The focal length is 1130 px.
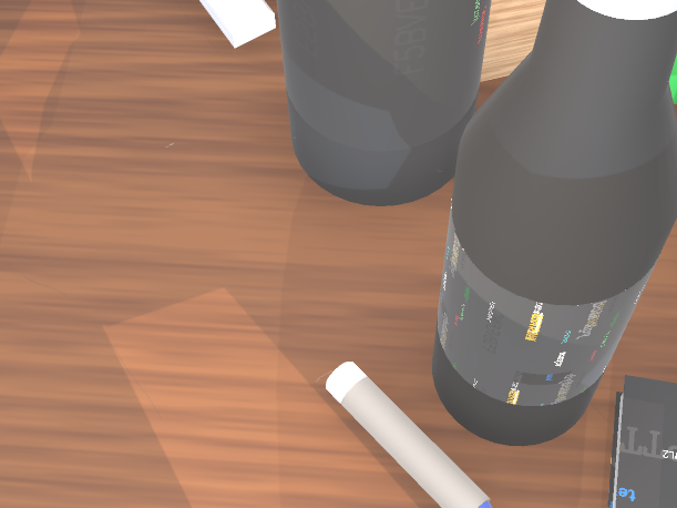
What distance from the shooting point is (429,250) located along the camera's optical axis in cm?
44.8

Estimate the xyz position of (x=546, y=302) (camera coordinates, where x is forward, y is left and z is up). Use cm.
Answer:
(30.7, -5.6, -1.3)

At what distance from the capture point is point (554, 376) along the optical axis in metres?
0.35

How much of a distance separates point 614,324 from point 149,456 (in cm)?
17.7

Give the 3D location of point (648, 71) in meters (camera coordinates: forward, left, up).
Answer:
(0.244, -0.066, 0.039)

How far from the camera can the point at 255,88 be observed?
48.8 cm

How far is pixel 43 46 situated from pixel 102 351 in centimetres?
15.5

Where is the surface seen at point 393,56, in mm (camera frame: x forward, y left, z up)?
(374, -18, 65)

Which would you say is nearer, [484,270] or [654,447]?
[484,270]

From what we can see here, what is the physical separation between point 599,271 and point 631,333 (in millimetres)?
146

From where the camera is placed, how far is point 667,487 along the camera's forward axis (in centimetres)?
38.3

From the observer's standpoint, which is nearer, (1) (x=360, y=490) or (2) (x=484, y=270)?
(2) (x=484, y=270)

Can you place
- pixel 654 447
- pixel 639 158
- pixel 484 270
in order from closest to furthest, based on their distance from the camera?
pixel 639 158
pixel 484 270
pixel 654 447

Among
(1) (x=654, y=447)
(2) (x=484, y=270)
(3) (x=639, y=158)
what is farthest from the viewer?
(1) (x=654, y=447)

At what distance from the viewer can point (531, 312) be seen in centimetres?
31.4

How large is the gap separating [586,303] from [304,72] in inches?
5.73

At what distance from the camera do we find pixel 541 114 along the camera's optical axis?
0.869 ft

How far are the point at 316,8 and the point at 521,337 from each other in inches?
4.89

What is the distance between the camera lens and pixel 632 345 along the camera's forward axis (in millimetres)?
426

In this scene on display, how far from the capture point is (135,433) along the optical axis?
0.41 m

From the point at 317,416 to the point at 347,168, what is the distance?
0.316 feet

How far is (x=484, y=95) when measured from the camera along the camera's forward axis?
48.3 cm
